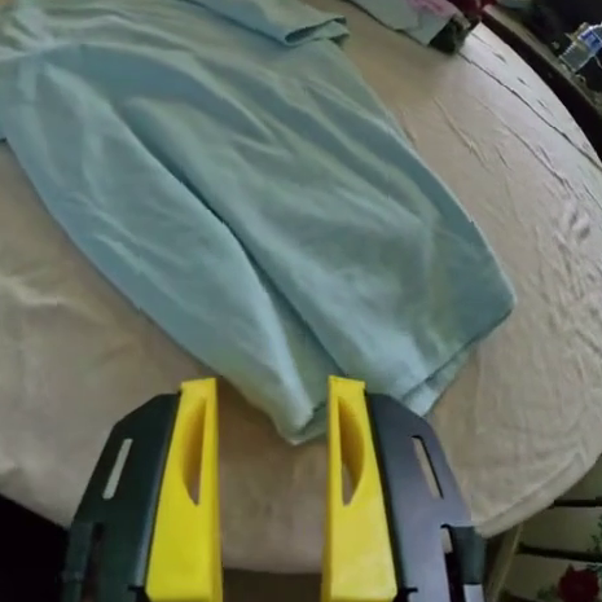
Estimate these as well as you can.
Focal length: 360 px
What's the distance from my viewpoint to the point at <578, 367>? Roughly 28.2 cm.
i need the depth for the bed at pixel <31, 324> Looks like 14.8 cm.
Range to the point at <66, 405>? Its depth is about 13.9 cm.
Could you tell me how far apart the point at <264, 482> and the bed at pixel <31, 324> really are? Approximately 14.1 cm.
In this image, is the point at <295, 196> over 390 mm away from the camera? No
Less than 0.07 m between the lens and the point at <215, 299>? No
